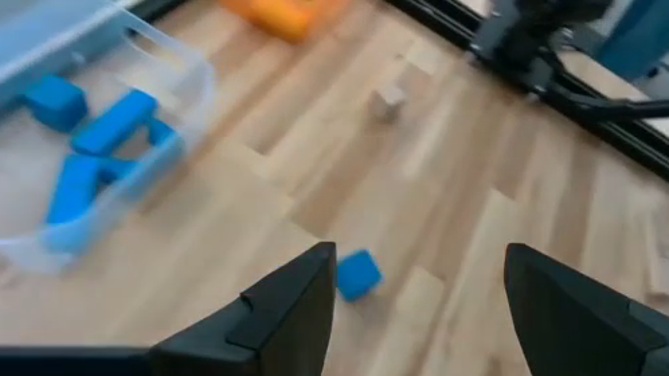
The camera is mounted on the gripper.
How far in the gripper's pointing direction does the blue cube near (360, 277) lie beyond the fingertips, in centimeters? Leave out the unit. 22.4
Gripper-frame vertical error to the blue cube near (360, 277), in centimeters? down 14.0
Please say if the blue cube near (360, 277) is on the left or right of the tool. left
